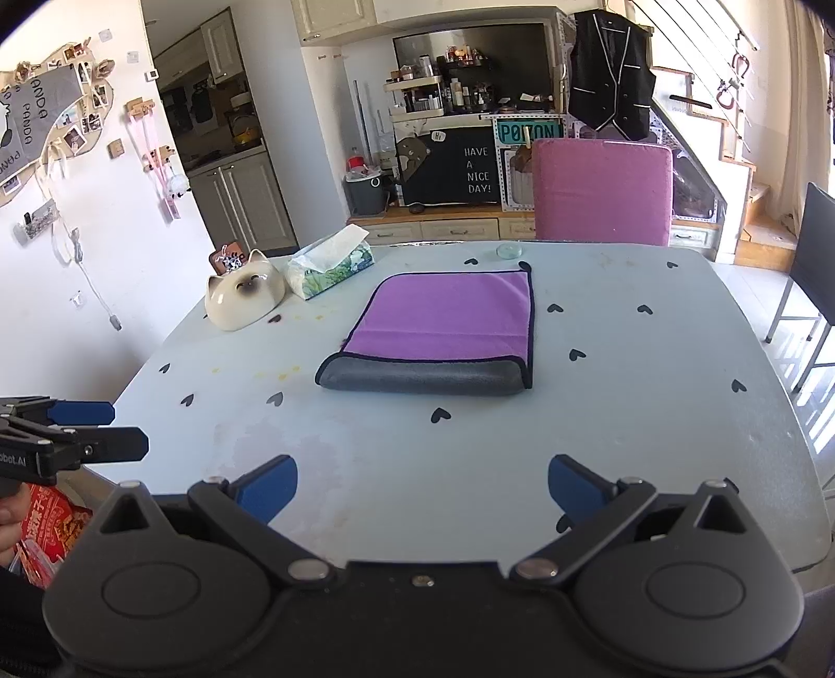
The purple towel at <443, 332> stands 28 mm high.
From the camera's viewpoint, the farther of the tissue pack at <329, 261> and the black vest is the black vest.
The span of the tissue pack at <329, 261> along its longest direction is 183 mm.
